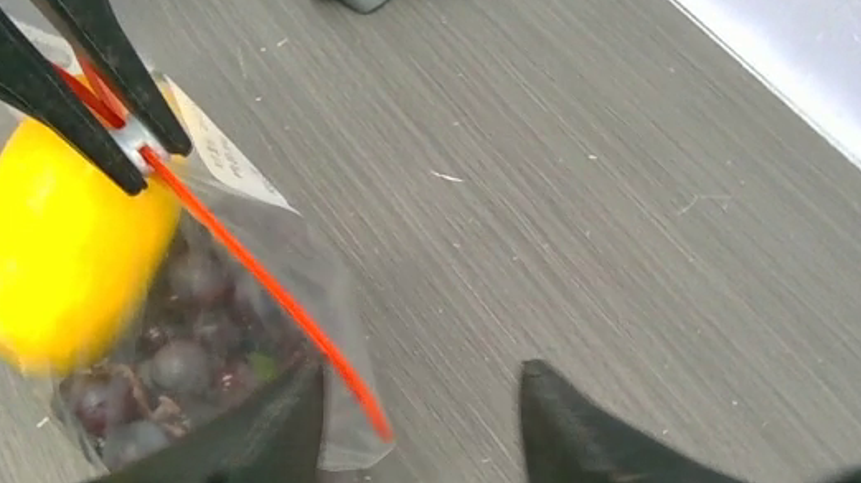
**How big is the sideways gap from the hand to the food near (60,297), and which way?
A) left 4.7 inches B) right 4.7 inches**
A

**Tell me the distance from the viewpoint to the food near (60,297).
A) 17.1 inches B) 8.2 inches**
B

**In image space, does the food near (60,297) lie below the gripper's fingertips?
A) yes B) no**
B

